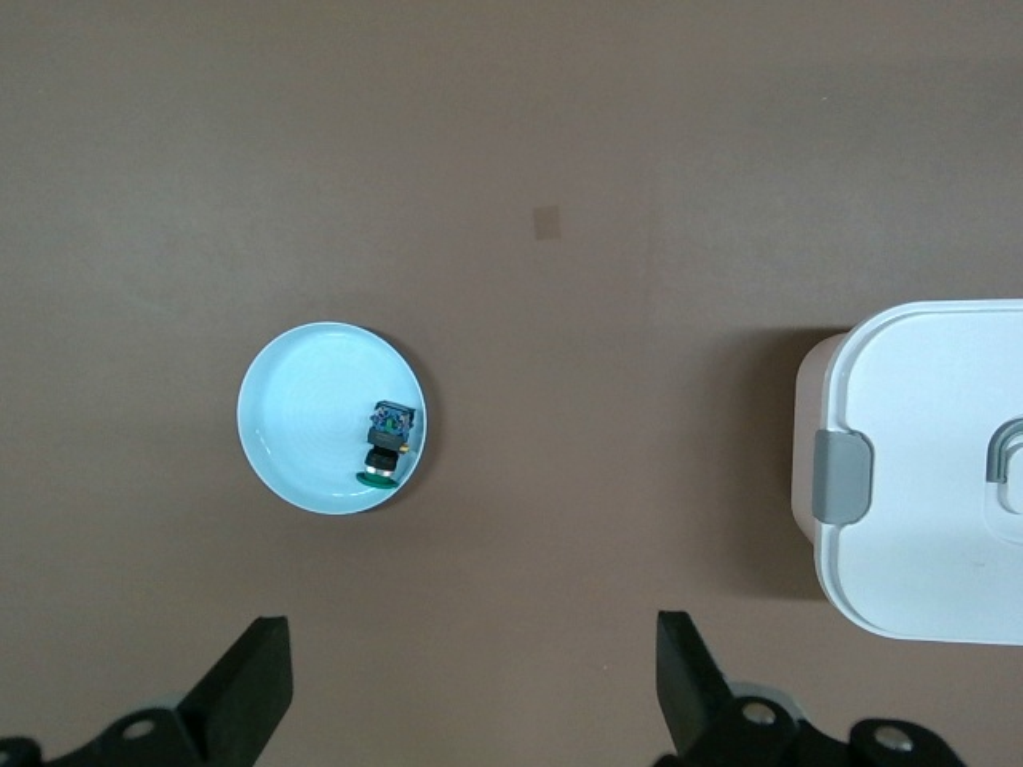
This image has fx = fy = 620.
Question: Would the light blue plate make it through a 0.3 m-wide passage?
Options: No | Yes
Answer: Yes

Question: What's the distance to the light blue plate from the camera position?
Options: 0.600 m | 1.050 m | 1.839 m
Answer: 0.600 m

